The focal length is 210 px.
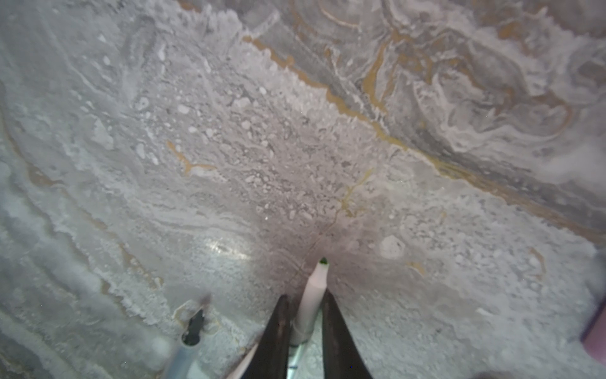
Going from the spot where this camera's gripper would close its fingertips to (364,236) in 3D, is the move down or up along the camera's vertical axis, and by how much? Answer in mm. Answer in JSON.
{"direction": "up", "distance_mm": 30}

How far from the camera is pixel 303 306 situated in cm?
9.2

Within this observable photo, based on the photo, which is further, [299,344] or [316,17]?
[299,344]

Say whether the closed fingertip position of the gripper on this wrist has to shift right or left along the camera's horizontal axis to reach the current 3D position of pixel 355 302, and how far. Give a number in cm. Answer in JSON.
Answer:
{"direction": "right", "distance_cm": 2.4}

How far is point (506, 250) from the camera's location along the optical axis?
0.09 meters

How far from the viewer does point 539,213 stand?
0.09 meters

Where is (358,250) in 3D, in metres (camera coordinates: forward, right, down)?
(0.091, 0.023, 0.027)

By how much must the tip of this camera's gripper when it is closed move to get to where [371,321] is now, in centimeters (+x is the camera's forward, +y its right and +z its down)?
(0.4, 3.2, 0.9)

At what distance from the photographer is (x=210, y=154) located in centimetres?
8.4

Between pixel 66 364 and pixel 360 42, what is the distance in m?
0.19

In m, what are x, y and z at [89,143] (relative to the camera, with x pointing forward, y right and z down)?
(0.084, -0.086, -0.015)

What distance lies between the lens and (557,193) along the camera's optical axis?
3.34 inches

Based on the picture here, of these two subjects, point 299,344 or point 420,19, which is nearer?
point 420,19

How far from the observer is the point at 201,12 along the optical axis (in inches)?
2.94

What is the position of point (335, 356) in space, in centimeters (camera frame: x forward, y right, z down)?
(6.2, 0.9, 4.7)

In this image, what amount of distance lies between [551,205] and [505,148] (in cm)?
3.1

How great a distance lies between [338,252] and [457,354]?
76mm

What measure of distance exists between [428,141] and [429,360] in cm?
9.7

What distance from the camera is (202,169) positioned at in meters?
0.09

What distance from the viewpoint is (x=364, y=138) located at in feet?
0.27

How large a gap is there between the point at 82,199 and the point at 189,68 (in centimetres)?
6.9

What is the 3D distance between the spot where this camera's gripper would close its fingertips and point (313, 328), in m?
0.01

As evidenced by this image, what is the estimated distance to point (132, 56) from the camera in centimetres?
7.8

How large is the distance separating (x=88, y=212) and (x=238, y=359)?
92mm
